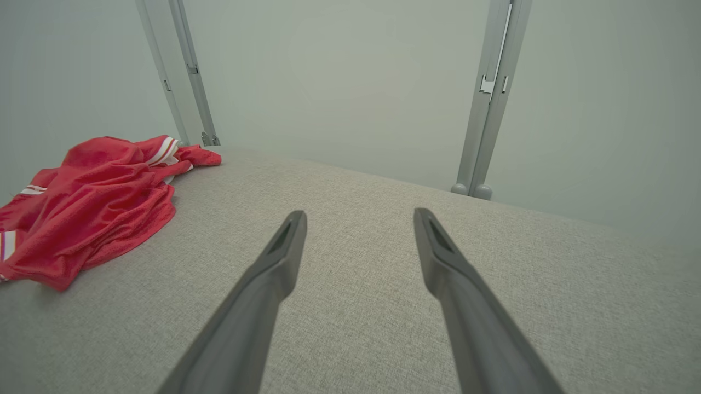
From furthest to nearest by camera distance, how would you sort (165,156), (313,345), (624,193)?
(624,193), (165,156), (313,345)

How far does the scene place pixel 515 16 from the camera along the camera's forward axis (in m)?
0.50

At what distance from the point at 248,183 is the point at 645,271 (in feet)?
1.63

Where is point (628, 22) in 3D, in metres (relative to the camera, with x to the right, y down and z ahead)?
(0.476, -0.297, 0.428)

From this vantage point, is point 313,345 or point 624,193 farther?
point 624,193

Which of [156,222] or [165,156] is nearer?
[156,222]

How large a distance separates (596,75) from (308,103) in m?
0.65

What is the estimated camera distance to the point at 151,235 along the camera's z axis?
324 millimetres

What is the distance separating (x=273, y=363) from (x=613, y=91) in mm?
691

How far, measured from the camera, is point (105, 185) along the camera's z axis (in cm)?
29.5

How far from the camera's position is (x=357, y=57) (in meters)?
0.66

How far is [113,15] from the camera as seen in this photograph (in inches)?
28.20

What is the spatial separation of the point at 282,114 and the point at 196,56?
1.211 ft

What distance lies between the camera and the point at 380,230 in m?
0.32

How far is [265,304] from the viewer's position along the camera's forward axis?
71 millimetres

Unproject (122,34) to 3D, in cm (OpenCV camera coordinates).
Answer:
(-65.0, -46.6, 74.9)

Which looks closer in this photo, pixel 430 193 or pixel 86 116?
pixel 430 193

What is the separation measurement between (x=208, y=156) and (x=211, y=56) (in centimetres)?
56.2

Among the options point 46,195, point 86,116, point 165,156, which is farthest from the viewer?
point 86,116

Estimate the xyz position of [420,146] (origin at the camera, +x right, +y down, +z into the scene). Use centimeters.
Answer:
(18.2, -12.6, 69.2)

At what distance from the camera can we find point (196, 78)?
91.4 cm

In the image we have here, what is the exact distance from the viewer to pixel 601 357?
0.19 m

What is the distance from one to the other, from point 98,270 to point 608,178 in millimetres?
855
